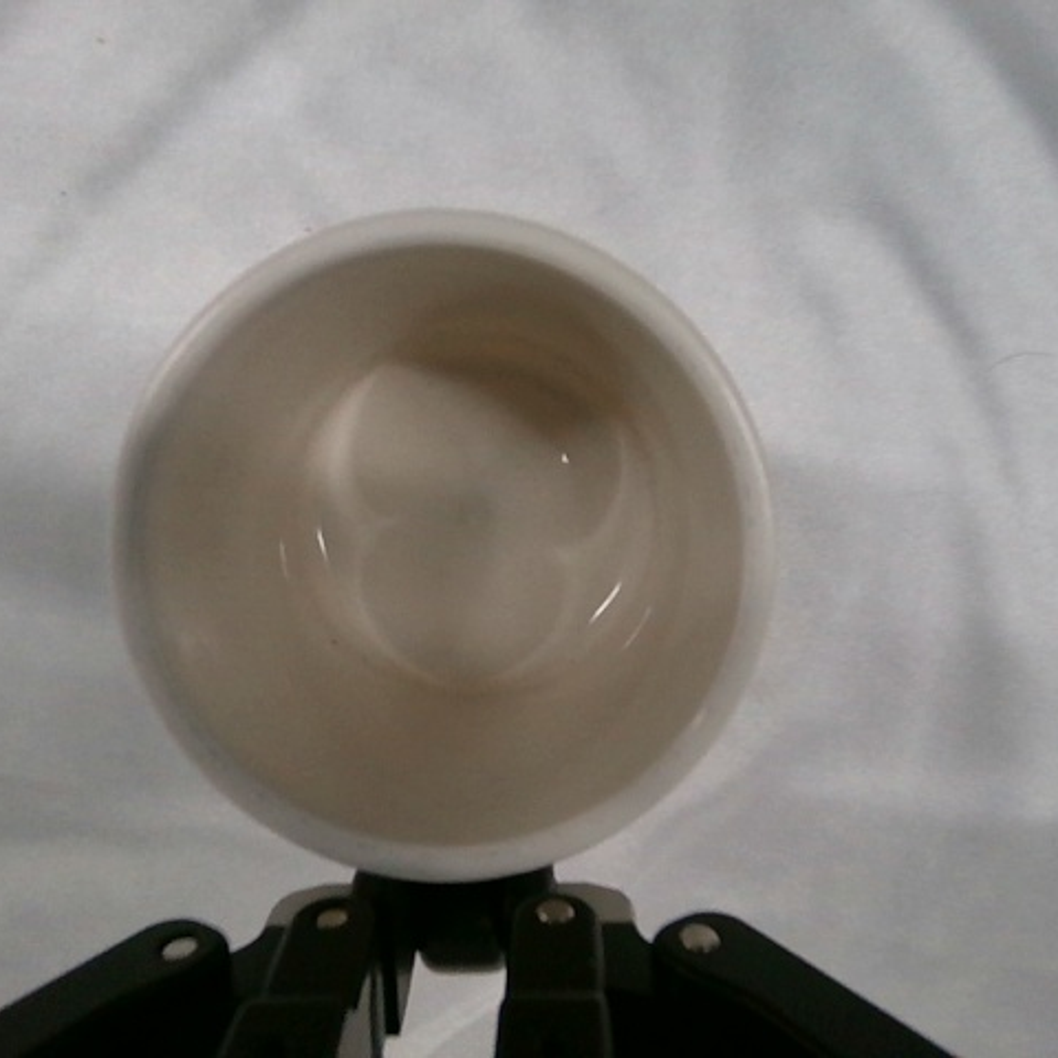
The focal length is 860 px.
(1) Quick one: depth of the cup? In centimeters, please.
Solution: 19.9 centimetres
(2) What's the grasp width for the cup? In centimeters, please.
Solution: 9.7 centimetres
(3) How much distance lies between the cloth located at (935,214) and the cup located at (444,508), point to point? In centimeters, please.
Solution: 16.7 centimetres
